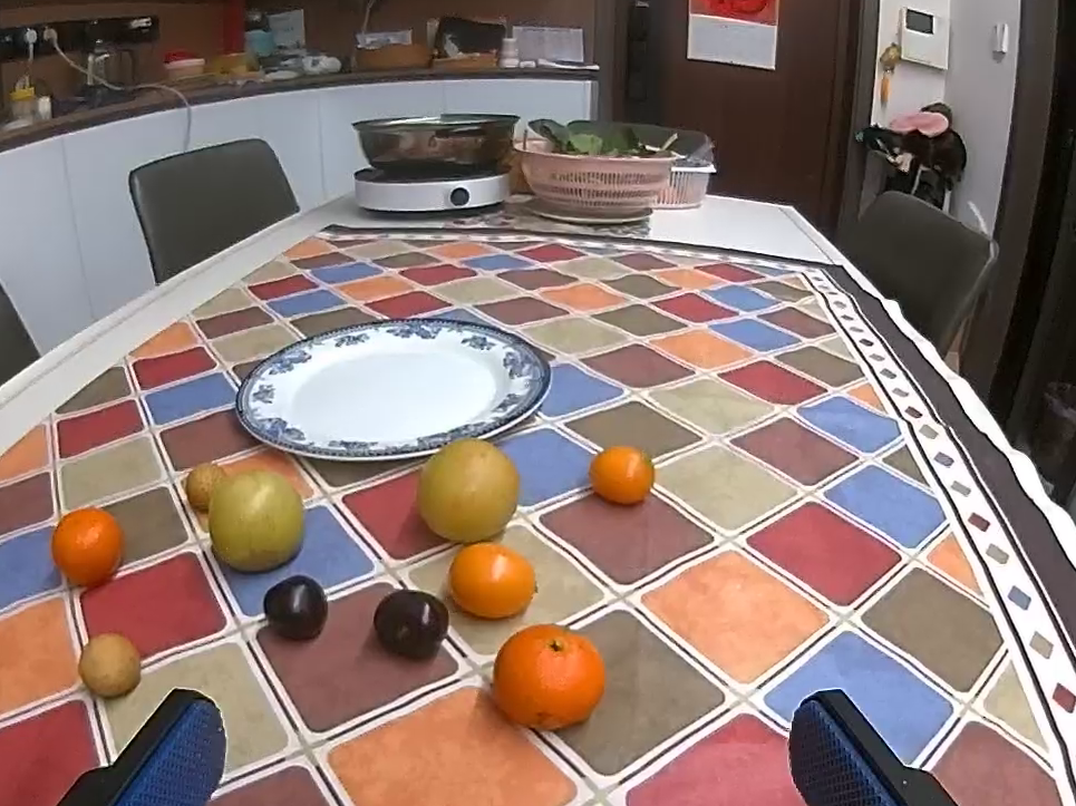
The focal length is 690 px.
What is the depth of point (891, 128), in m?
1.82
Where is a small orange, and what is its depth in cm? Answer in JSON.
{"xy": [550, 670], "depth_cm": 23.6}
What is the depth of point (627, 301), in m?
0.65
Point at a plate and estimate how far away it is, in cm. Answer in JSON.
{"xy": [388, 389], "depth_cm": 48.0}
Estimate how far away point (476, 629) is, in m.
0.29
